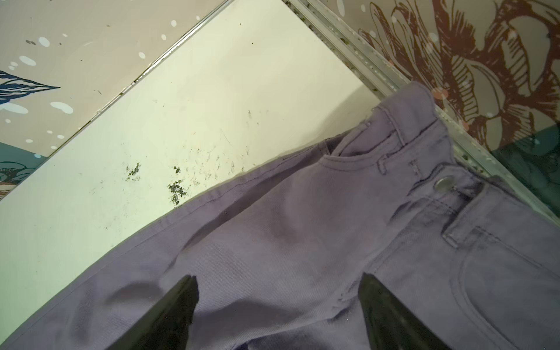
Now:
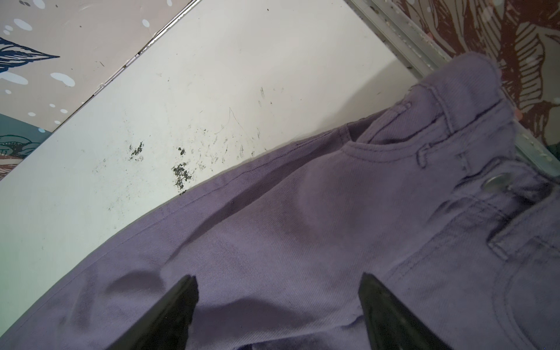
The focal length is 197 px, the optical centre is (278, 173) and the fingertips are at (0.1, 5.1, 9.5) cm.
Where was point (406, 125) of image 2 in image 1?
[368, 140]
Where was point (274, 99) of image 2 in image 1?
[260, 120]
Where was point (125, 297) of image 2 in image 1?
[126, 306]
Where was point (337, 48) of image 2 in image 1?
[313, 75]
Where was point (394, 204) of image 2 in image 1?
[363, 205]
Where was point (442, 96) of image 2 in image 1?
[393, 116]
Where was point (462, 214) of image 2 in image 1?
[421, 212]
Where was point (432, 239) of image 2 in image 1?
[398, 235]
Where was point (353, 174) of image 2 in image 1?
[328, 182]
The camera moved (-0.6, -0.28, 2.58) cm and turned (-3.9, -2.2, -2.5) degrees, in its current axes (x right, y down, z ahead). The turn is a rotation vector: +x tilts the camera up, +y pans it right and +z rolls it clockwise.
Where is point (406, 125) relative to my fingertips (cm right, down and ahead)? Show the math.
Match in image 1: (368, 140)
Lens distortion: small
Corrected for the turn = (368, 140) rotated by (3.9, 2.2, 2.5) degrees = (380, 130)
Parallax in x = 380 − 406 = -26 px
Pixels from centre = 380 − 278 = 102 px
Depth = (focal length × move right − pixels from centre × move ahead) ÷ parallax = (197 × (-0.6) − 102 × 2.58) ÷ (-26) = (-118.2 − 263.16) ÷ (-26) = -381.36 ÷ (-26) = 14.7 cm
Right of the camera ≈ 9.6 cm
Down from the camera ≈ -3.3 cm
Offset = (right, down, depth) − fingertips = (9.6, -3.3, 14.7) − (0.1, 5.1, 9.5) = (9.5, -8.4, 5.2) cm
Would the fingertips close on that exact spot? no
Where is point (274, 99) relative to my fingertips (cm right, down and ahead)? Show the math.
Match in image 1: (260, 120)
Lens distortion: small
Corrected for the turn = (260, 120) rotated by (3.9, 2.2, 2.5) degrees = (270, 105)
Parallax in y = 105 − 99 = 6 px, too small to triangulate
Depth by eye ≈ 23.8 cm
Right of the camera ≈ -0.5 cm
Down from the camera ≈ -8.3 cm
Offset = (right, down, depth) − fingertips = (-0.5, -8.3, 23.8) − (0.1, 5.1, 9.5) = (-0.6, -13.4, 14.3) cm
Would the fingertips close on that exact spot? no
